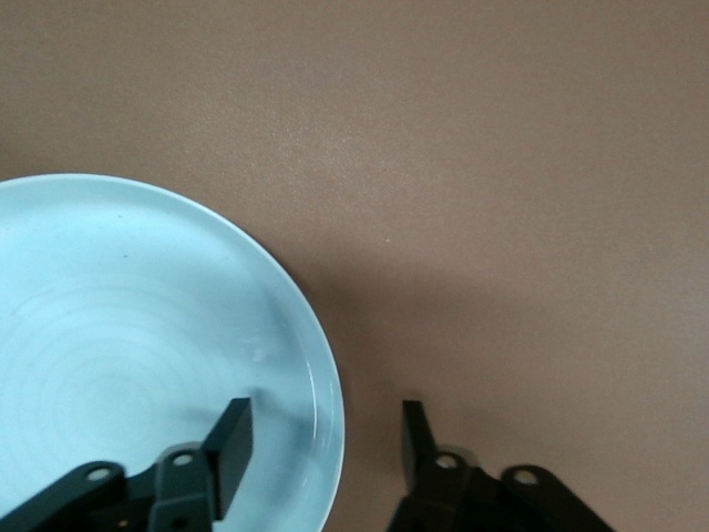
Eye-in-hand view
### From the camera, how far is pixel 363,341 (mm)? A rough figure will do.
~176 millimetres

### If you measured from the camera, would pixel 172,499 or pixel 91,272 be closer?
pixel 172,499

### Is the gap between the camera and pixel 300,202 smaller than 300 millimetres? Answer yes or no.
yes

